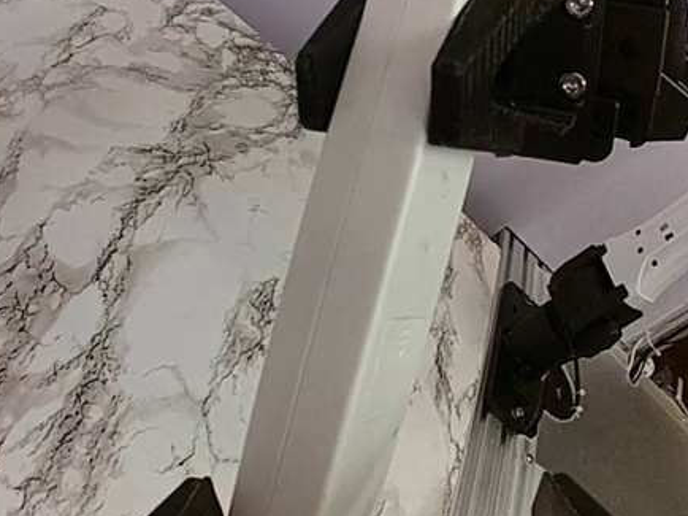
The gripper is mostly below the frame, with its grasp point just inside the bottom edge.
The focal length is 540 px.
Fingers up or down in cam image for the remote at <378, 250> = Up.
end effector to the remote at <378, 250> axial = 16 mm.
